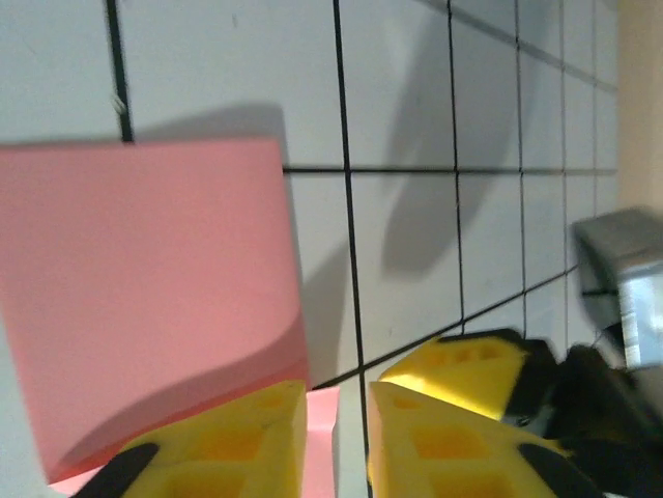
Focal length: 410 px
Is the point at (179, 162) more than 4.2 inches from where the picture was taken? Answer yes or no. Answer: yes
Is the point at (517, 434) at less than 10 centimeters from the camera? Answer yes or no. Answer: yes
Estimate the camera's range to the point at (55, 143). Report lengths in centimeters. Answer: 11.9
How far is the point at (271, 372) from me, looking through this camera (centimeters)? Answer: 17.3
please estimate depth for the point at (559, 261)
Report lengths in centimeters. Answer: 39.9
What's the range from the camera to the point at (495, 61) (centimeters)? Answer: 29.8
